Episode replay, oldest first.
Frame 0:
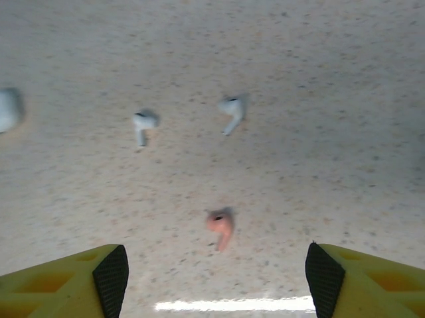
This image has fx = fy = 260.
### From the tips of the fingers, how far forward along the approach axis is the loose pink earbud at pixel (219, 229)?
10 cm

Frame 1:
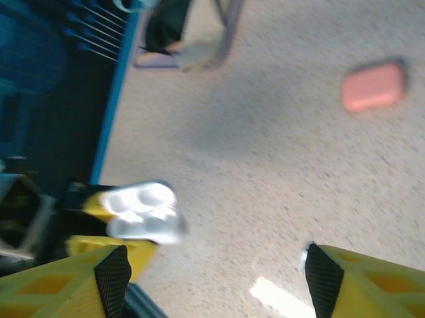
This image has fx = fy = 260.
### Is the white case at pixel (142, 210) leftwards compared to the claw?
yes

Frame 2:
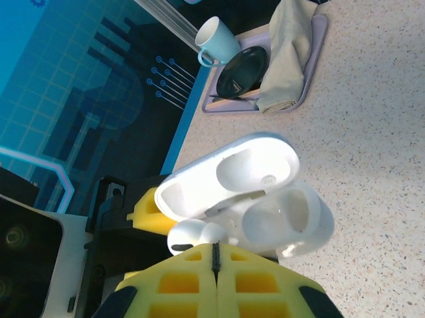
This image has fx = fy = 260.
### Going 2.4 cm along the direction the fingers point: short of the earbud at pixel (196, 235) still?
no

